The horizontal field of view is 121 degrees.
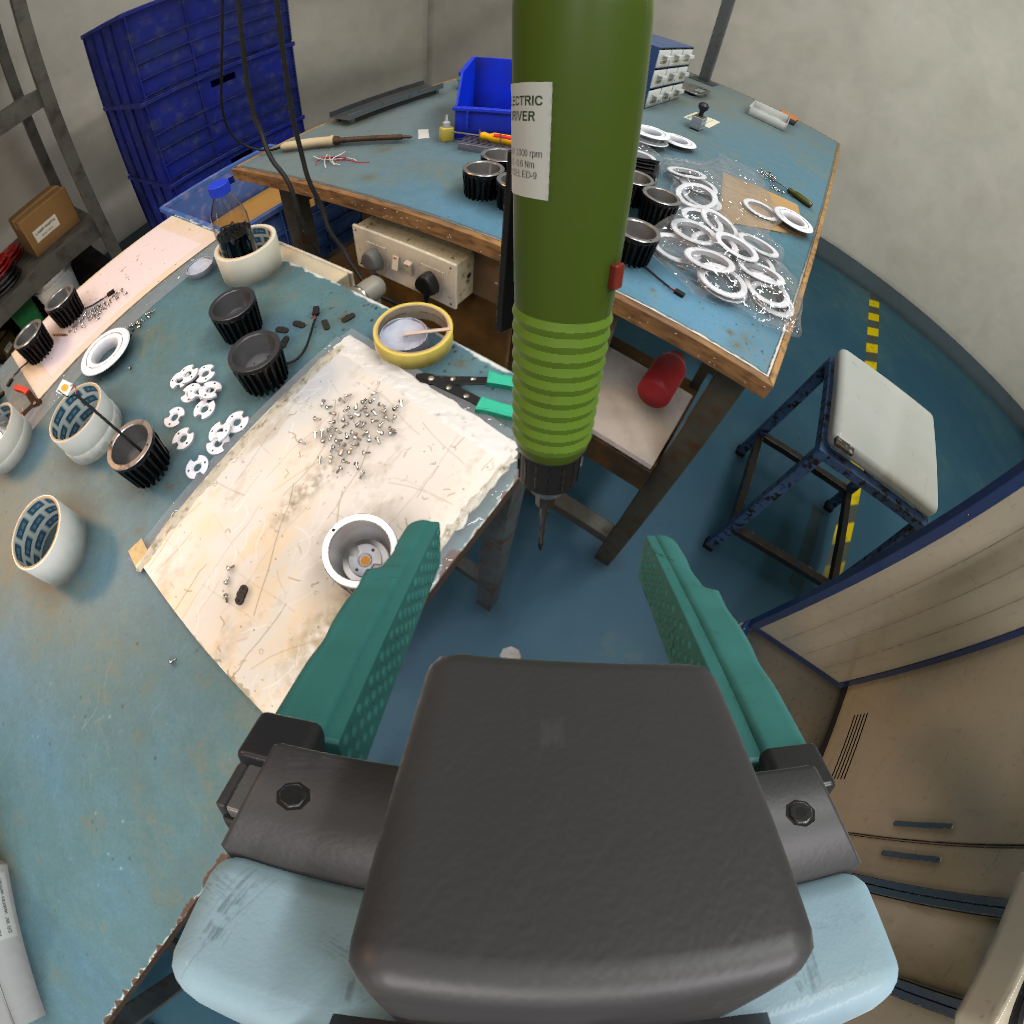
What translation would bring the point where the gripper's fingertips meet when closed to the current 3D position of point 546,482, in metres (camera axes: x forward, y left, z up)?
(0.059, -0.006, 0.027)

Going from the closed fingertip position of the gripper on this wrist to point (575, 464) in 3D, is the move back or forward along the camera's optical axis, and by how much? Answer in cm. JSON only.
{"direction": "forward", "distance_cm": 5.6}

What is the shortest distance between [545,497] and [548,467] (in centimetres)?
2.4

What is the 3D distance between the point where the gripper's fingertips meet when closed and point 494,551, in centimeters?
62.4

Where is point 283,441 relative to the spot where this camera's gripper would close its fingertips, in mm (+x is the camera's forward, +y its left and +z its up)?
(268, 234, 82)

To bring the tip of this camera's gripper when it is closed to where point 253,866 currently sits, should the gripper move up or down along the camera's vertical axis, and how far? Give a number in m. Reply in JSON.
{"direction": "down", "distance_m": 0.027}

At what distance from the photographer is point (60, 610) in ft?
1.104

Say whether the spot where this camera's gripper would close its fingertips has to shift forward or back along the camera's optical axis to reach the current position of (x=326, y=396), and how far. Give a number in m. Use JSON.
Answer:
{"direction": "forward", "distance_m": 0.294}

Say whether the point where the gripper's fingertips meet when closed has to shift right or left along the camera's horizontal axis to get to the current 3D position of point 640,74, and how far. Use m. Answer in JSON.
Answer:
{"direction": "right", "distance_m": 0.029}

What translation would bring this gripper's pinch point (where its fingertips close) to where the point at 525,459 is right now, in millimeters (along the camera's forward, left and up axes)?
(57, 4, 38)

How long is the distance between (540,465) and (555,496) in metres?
0.026

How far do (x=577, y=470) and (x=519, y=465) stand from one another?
1.11 inches

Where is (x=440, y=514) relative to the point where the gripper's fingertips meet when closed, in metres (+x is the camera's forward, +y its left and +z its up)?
(0.250, 0.072, 0.011)

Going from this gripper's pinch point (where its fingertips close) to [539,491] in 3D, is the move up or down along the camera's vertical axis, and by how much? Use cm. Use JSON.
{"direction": "up", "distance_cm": 2.3}

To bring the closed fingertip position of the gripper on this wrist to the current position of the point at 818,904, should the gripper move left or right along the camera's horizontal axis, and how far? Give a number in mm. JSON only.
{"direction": "right", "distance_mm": 25}

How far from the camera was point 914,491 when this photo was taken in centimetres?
76.7

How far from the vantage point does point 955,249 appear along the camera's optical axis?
1.513m

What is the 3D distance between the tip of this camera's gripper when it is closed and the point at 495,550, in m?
0.617

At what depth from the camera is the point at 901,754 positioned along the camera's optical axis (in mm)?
625

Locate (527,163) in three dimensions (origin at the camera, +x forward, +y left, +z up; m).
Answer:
(0.127, -0.005, 0.111)
